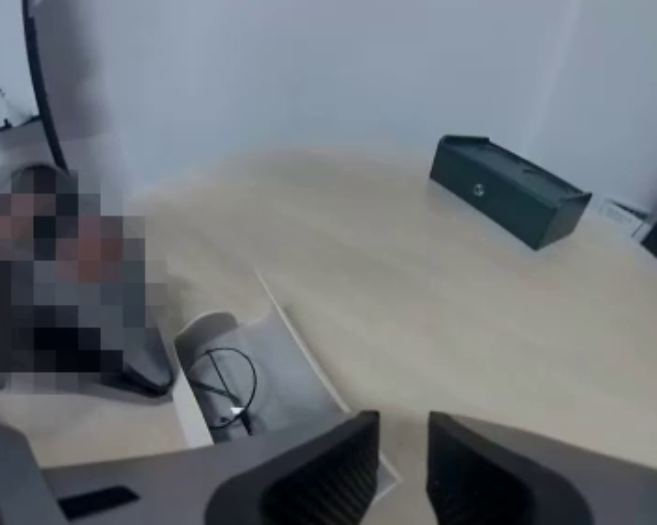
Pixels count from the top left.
What is the depth value of the point at (x=315, y=376)?
19.3 centimetres
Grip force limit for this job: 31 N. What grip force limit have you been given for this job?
31 N
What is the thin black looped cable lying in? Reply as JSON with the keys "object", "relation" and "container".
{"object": "thin black looped cable", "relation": "in", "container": "open white tray"}
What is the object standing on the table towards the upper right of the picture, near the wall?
A dark green box
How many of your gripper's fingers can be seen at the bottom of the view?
Two gripper fingers are visible.
